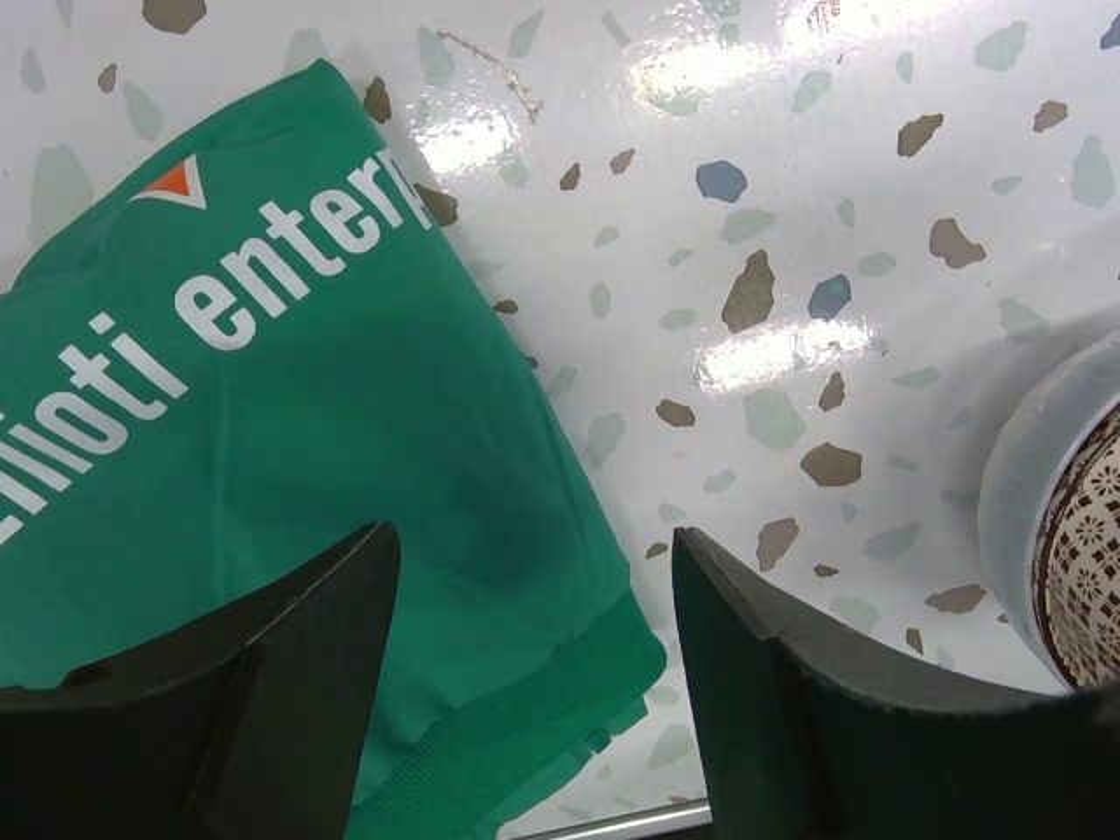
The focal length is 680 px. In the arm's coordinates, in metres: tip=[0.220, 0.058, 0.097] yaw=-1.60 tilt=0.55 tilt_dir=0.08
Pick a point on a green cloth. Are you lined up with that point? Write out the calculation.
Green cloth: at (258, 363)
Going straight down, the gripper lands at: (556, 442)
Error right in the picture ≈ -0.070 m
Error up in the picture ≈ 0.032 m
Picture right, in the arm's axes = (cos(yaw), sin(yaw)) = (cos(-1.60), sin(-1.60)) = (-0.029, -1.000)
Picture up, in the arm's axes = (-sin(yaw), cos(yaw)) = (1.000, -0.029)
Move = error right × picture right + error up × picture up = -0.070 × (-0.029, -1.000) + 0.032 × (1.000, -0.029) = (0.034, 0.069) m
New position = tip + move = (0.220, 0.058) + (0.034, 0.069) = (0.254, 0.127) m
Length of the move = √(0.034² + 0.069²) = 0.077 m
Lined up (within 0.02 m)? 0.077 ≥ 0.02, so no
